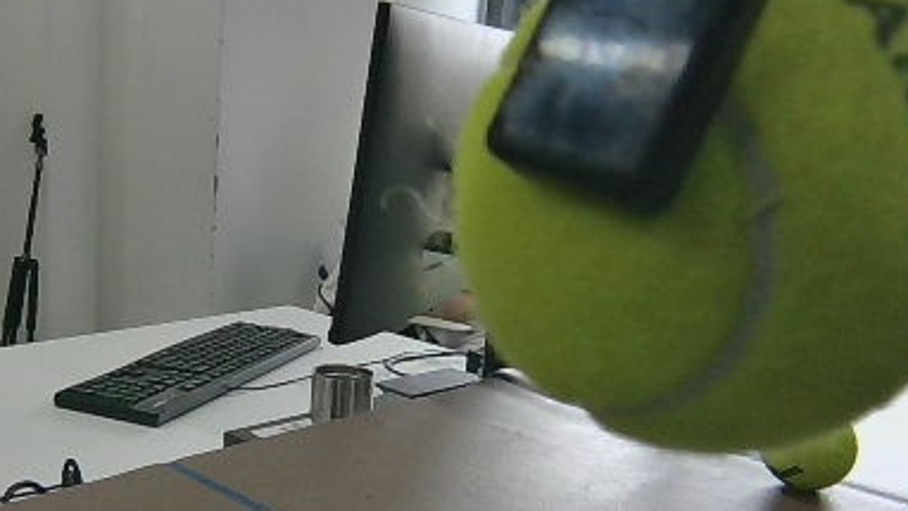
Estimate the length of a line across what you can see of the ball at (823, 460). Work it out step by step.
Physical size: about 5.8 cm
Endpoints: (776, 475), (855, 451)
Size in the image = sqrt((855 - 776)^2 + (475 - 451)^2) = 83 px
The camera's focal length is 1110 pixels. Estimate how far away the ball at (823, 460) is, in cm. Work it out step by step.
Depth = focal length * physical size / size in the image = 1110 * 5.8 / 83 = 77.6 cm
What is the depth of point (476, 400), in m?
1.031
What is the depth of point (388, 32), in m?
1.012
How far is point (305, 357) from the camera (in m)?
1.476
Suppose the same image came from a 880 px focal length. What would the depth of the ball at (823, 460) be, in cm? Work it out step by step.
Depth = focal length * physical size / size in the image = 880 * 5.8 / 83 = 61.5 cm
